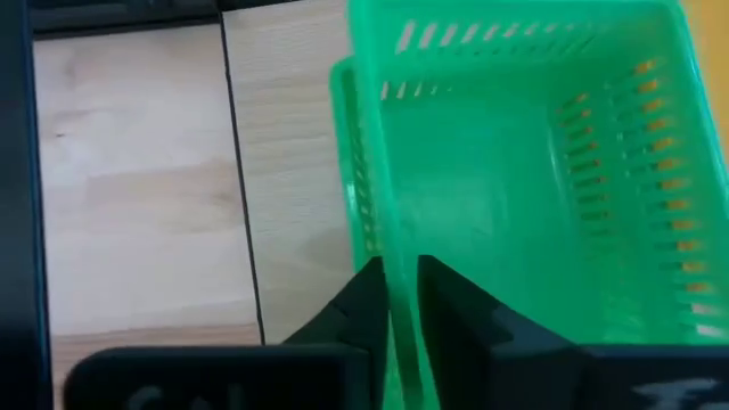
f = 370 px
Question: distance camera the spot at pixel 340,275
(Unit: centimeters)
Answer: 22.6 cm

Question: Estimate the distance that separates the spot at pixel 197,68 and the spot at pixel 688,146. (Unit: centimeters)
Answer: 26.3 cm

Question: Work out how far the spot at pixel 197,68 is from the camera's viewpoint. (Unit: centimeters)
Answer: 24.1 cm

